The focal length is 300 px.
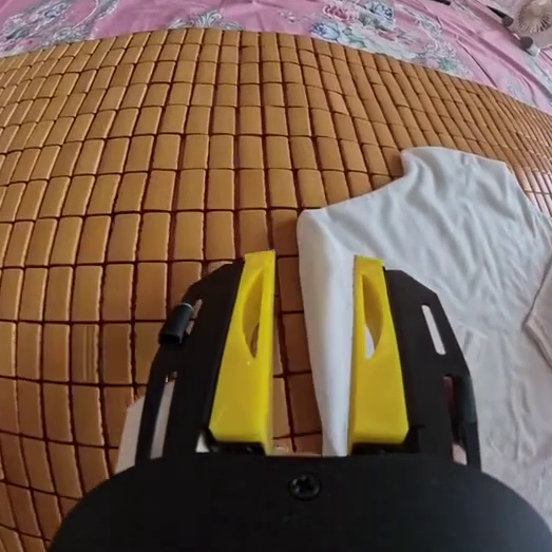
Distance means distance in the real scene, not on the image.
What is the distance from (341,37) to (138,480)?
0.56 meters

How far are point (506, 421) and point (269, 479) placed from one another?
0.29 meters

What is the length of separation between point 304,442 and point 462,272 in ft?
0.70

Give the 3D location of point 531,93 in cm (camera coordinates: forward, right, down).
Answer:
(48.1, 63.7, -46.0)

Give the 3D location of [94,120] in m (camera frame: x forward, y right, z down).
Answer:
(0.263, -0.200, -0.159)

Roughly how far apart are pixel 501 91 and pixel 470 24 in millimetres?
395

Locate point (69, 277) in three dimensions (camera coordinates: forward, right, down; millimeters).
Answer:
(211, -167, 3)

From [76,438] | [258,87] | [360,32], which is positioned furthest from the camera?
[360,32]

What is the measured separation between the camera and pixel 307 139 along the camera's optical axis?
285mm

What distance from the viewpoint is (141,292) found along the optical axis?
8.45 inches

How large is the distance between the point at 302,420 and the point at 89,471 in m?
0.16

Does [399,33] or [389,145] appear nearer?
[389,145]

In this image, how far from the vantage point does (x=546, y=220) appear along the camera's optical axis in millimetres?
305

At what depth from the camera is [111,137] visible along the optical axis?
258mm

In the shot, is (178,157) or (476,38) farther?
(476,38)

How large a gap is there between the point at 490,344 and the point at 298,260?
0.20 m

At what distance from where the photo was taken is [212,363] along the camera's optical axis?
0.259ft

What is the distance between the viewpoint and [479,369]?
22.6cm

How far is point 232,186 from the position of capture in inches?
10.04

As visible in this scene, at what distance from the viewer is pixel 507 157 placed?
0.35 meters

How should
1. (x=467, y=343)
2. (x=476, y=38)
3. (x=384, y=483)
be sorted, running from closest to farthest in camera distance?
(x=384, y=483), (x=467, y=343), (x=476, y=38)

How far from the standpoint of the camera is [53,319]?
7.83 inches

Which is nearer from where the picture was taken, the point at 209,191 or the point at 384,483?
the point at 384,483
